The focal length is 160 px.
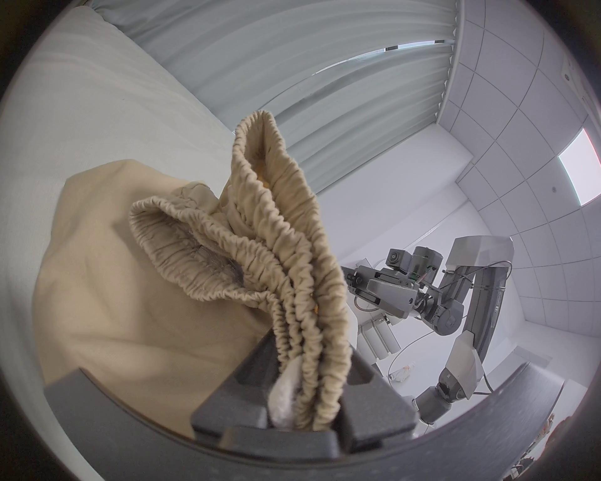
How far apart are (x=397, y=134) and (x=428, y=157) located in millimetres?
587

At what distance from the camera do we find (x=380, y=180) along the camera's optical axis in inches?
76.66

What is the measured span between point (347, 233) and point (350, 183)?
667mm

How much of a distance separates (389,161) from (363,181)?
493 mm

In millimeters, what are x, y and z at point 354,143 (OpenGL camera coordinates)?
(600, 1071, -1580)

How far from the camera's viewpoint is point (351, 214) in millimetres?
2062

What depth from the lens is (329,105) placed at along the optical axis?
1.055 meters

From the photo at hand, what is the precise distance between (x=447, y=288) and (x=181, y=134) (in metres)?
0.681

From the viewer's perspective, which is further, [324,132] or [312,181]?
[312,181]

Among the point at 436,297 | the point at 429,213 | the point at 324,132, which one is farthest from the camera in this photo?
the point at 429,213

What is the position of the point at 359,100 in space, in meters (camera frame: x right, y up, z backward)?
(0.512, 1.219, -1.081)

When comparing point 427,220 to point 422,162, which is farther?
point 427,220

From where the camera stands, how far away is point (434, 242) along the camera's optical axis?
7.179 ft

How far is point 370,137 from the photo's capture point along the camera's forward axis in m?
1.569

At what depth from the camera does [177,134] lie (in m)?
0.293

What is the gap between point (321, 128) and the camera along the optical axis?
1.258m

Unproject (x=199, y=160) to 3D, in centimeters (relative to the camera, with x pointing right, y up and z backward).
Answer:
(-25.2, 20.3, -34.3)

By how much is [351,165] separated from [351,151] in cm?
25.9

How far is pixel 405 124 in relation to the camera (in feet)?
5.081

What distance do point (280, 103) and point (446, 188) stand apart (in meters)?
2.976

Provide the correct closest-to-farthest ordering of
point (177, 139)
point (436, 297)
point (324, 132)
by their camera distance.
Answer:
point (436, 297)
point (177, 139)
point (324, 132)

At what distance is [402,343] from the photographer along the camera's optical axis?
5.802 ft

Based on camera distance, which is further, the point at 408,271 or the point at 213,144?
the point at 213,144
